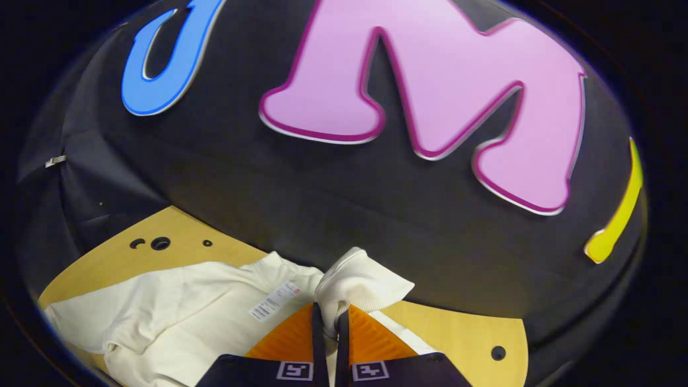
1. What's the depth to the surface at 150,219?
0.405 m.
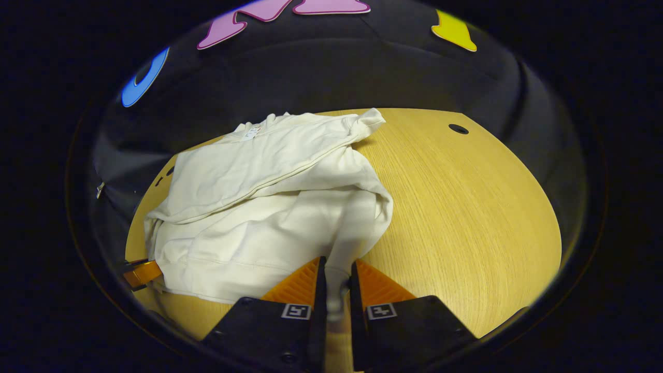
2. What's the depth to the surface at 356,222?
0.162 m.
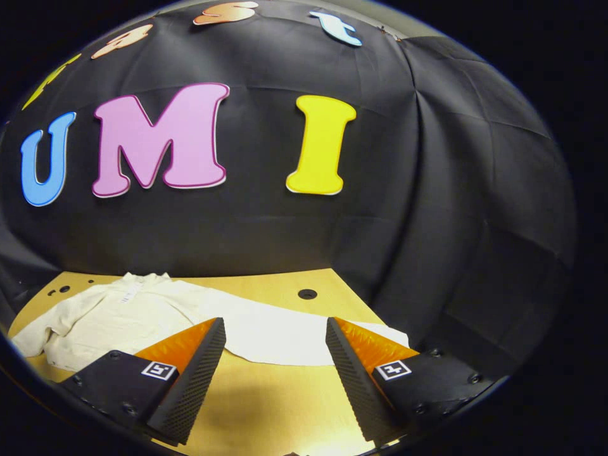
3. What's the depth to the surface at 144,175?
0.350 m.
